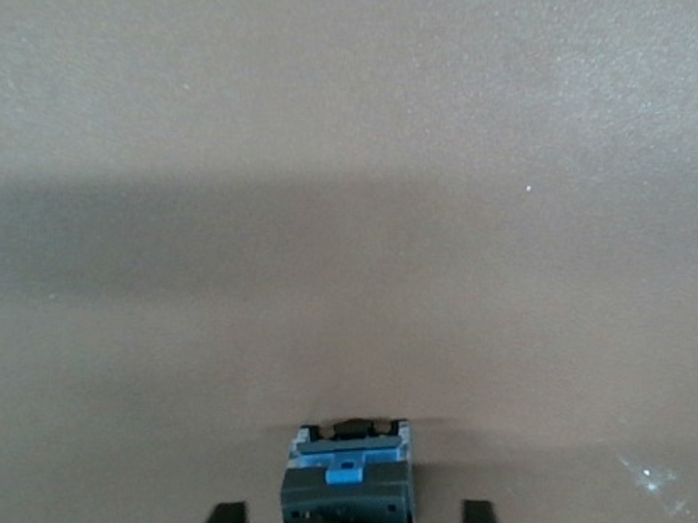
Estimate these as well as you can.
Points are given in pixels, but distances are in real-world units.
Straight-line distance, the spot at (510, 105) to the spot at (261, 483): 12.2 centimetres.
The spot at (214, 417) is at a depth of 18.2 centimetres.
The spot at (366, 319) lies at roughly 17.4 centimetres from the camera.
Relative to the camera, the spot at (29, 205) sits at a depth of 17.4 centimetres.
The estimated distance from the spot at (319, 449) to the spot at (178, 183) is 7.6 centimetres.
